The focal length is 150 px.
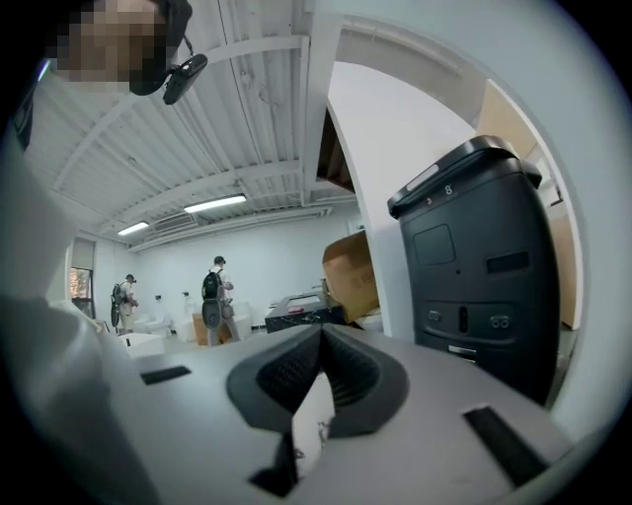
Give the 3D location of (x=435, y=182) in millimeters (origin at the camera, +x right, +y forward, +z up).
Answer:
(354, 370, 209)

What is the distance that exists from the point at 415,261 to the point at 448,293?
18.0 centimetres

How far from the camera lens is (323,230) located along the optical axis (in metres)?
3.852

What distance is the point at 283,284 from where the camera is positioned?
11.225ft

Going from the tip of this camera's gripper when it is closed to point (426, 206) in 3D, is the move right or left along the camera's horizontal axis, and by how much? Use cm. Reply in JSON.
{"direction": "right", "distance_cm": 37.8}

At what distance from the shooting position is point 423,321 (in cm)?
49.6

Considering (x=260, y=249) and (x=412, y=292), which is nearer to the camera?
(x=412, y=292)

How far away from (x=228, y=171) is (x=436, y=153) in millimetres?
2867

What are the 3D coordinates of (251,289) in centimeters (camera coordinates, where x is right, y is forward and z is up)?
(-166.7, 326.8, -92.8)

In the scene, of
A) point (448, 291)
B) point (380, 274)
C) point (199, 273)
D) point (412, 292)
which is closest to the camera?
point (448, 291)

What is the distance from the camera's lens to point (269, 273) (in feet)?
11.175

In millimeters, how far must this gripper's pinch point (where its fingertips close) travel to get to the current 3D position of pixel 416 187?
511

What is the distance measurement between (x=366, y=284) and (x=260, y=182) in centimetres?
269.6

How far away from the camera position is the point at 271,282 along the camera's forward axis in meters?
3.376

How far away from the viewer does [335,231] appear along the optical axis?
153.79 inches

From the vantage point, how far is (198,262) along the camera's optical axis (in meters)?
3.124

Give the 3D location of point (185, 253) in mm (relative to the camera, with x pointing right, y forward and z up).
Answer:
(-3562, 3075, -93)

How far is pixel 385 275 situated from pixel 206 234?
420.7 centimetres

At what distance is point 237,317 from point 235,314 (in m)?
0.194

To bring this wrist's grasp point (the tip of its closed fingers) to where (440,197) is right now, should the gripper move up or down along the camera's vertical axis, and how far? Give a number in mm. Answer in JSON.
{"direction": "up", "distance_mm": 224}

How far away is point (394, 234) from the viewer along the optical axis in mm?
817

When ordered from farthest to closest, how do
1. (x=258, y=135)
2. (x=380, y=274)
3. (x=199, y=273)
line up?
(x=199, y=273) → (x=258, y=135) → (x=380, y=274)

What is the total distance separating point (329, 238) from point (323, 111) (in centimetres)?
284.6

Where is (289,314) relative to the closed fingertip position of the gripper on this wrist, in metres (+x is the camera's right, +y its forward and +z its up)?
(-0.196, 0.789, -0.355)

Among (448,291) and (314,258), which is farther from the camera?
(314,258)

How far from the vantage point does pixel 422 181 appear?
0.387 m

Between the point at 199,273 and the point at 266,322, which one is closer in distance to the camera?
the point at 266,322
